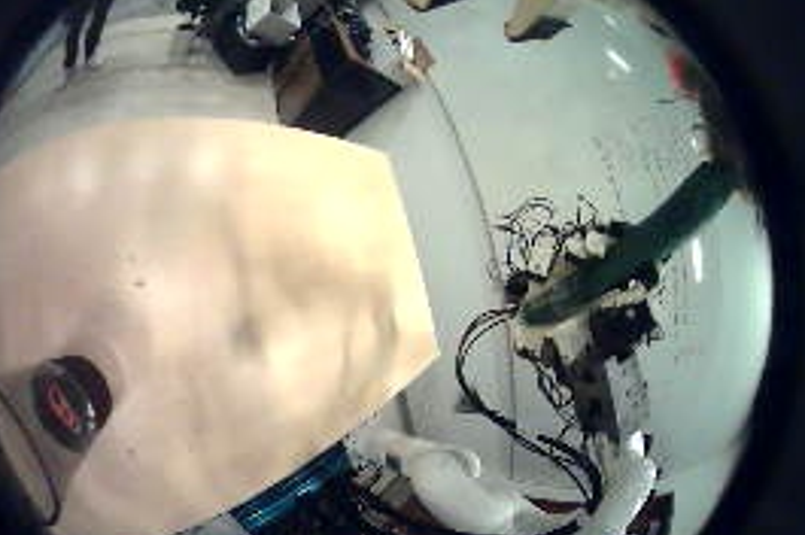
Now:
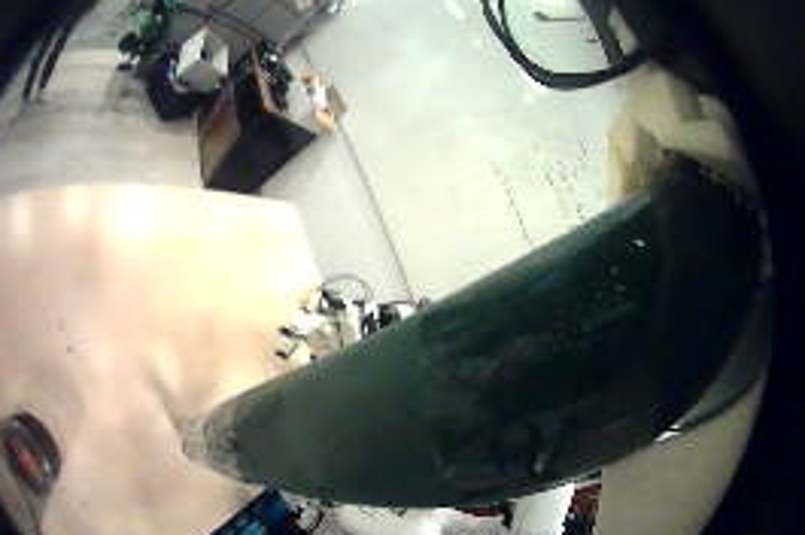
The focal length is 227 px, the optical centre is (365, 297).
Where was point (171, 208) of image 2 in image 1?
[264, 143]
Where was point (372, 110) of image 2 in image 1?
[461, 64]
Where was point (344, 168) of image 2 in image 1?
[434, 120]
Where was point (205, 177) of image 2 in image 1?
[283, 128]
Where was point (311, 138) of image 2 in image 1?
[397, 89]
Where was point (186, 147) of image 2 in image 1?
[262, 98]
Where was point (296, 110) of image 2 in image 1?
[380, 61]
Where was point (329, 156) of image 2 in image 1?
[418, 107]
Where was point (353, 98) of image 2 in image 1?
[441, 52]
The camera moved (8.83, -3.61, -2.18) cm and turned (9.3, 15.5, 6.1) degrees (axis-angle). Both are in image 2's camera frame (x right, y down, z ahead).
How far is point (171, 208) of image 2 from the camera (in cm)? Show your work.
Match in image 1: (264, 143)
Lens distortion: too large to triangulate
Depth ≈ 41.3 cm
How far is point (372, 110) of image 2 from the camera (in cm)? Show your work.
Match in image 1: (461, 64)
Lens distortion: too large to triangulate
Depth ≈ 105.5 cm
